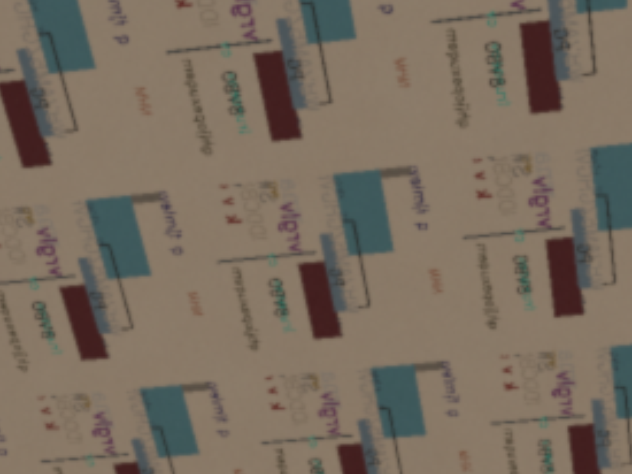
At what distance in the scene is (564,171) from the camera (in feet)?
1.374

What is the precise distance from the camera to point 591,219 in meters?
0.425

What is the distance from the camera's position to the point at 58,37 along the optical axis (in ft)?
1.334

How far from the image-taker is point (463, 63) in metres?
0.405
